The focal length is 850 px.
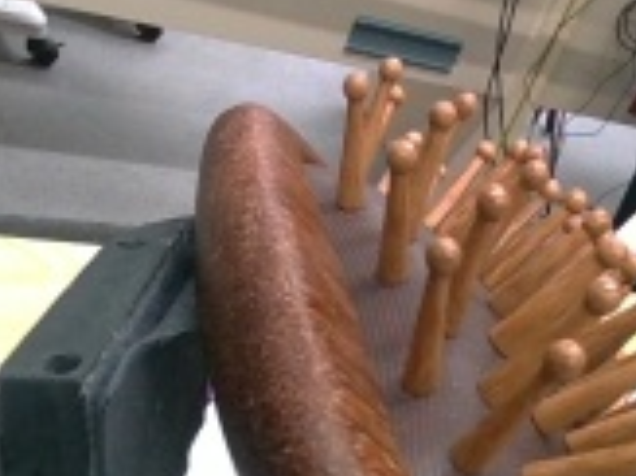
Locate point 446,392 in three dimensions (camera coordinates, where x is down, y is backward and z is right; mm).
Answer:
(14, -77, 12)

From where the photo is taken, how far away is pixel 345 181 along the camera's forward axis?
8.9cm

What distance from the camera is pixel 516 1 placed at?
4.707 feet

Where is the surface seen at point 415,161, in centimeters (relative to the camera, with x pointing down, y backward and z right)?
(-0.7, -8.2, 1.0)

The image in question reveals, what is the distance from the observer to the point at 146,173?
5.066ft

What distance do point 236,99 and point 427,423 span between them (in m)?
1.862

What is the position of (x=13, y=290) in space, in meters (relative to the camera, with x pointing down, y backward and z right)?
(0.019, -0.319, -0.111)

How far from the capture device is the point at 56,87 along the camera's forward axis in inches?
66.32

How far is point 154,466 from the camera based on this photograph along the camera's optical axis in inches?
3.14

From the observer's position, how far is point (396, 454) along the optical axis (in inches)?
2.34

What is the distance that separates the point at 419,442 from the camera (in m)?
0.073

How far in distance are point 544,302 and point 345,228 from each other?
2.1cm

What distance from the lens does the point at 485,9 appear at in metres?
1.431

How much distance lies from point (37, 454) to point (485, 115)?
1560 mm

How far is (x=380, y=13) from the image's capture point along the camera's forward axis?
1.396 metres

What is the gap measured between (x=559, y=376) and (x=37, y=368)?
0.044 m

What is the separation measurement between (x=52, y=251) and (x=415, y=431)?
29.6 cm
